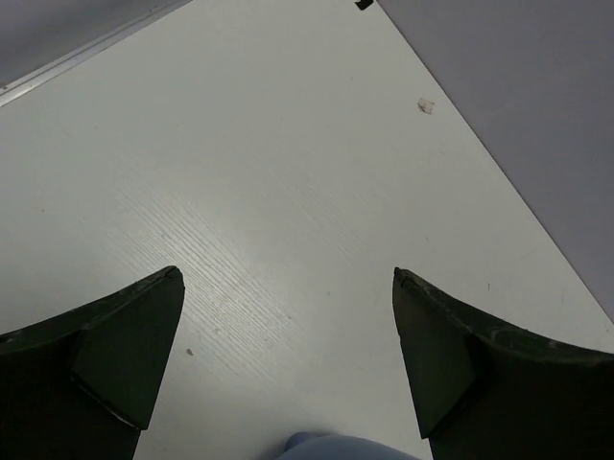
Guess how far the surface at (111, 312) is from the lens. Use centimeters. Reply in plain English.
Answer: It's about 9.4 cm away.
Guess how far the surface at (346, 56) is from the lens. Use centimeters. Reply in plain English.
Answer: It's about 47.1 cm away.
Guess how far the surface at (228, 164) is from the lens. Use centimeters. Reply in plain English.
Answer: It's about 37.6 cm away.
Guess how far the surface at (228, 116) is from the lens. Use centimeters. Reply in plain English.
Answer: It's about 38.5 cm away.
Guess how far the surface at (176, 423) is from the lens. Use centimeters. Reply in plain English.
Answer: It's about 31.5 cm away.
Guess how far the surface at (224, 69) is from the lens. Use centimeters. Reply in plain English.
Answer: It's about 39.2 cm away.
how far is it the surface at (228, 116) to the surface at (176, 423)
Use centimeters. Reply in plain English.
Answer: It's about 29.1 cm.
